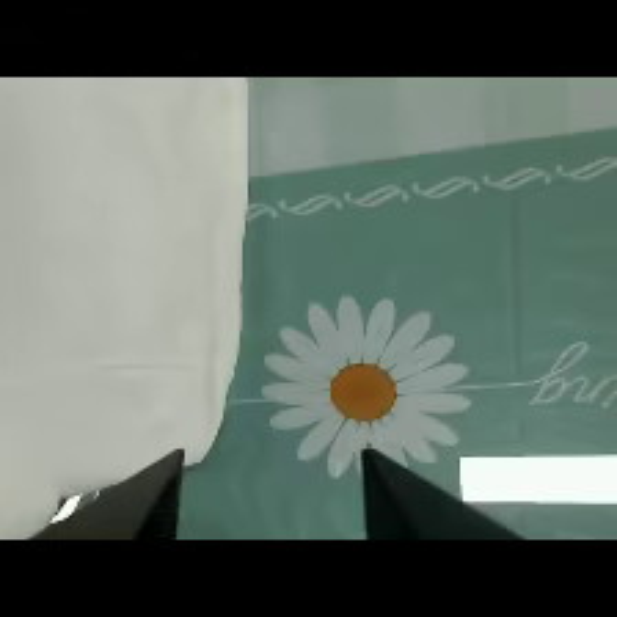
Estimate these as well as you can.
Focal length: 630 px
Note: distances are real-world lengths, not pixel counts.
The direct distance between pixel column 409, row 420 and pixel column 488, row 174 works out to 14.8 cm.
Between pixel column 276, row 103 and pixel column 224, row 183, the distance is 5.1 cm.
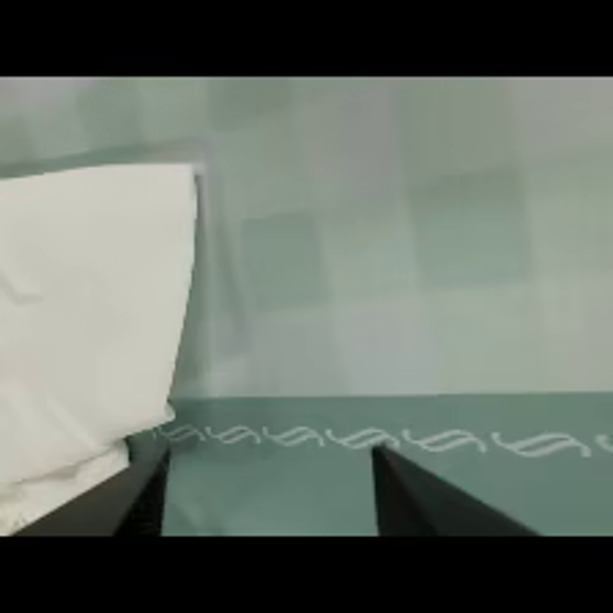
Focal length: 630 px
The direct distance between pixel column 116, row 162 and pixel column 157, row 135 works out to 2.9 cm.
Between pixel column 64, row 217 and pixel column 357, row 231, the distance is 15.0 cm.
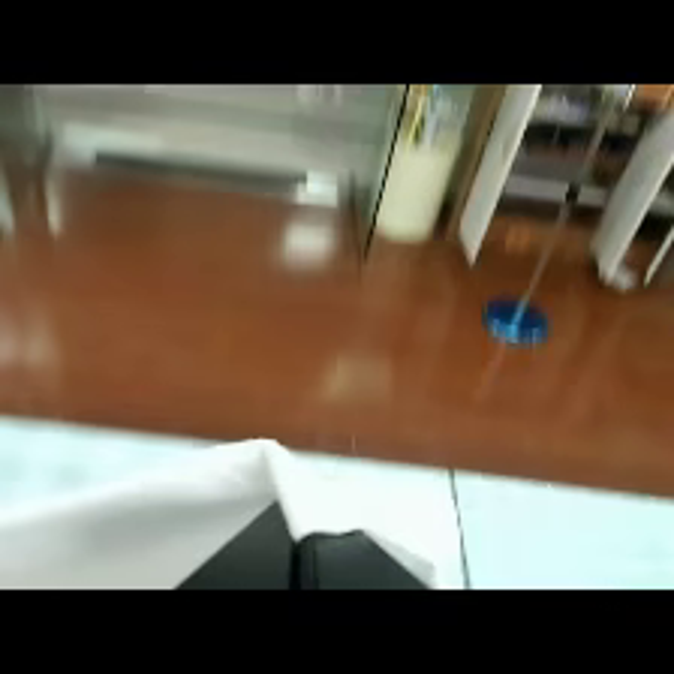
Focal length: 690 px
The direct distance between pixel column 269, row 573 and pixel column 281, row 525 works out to 2.9 cm.
